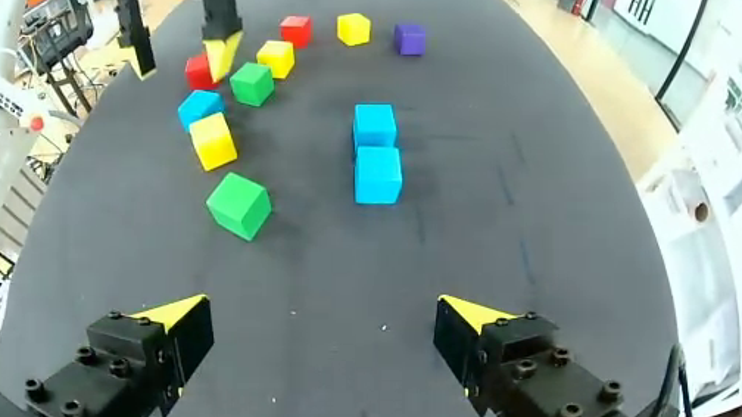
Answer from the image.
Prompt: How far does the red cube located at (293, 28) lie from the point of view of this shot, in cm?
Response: 33.3 centimeters

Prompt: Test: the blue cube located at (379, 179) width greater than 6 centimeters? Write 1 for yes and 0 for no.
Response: 0

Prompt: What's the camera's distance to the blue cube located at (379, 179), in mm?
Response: 206 millimeters

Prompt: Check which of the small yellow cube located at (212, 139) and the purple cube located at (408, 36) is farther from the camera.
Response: the purple cube

